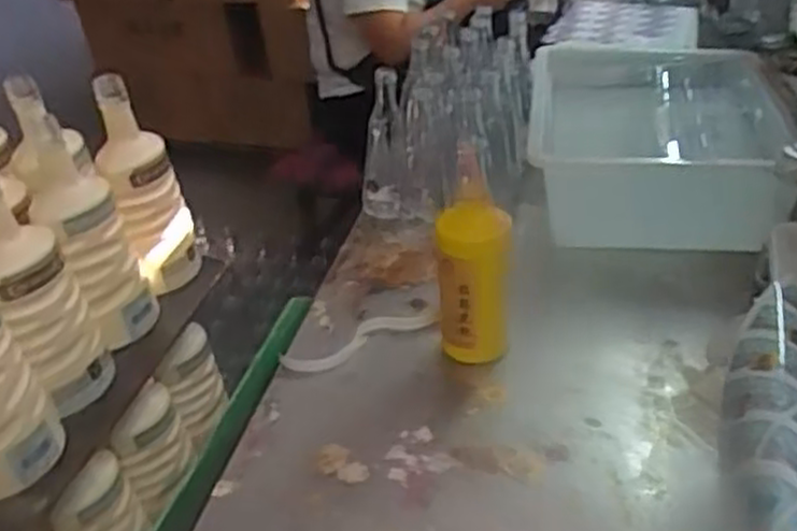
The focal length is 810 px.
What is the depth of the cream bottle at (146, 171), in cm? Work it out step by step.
Endpoints: (96, 76), (187, 284)
Actual span ≈ 25.8 cm
Span in pixels = sqrt((187 - 96)^2 + (284 - 76)^2) = 227 px
Depth = focal length * actual span / span in pixels = 810 * 25.8 / 227 = 92.1 cm
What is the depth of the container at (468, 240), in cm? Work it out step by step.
Endpoints: (472, 144), (463, 364)
Actual span ≈ 24.7 cm
Span in pixels = sqrt((472 - 463)^2 + (364 - 144)^2) = 220 px
Depth = focal length * actual span / span in pixels = 810 * 24.7 / 220 = 90.9 cm
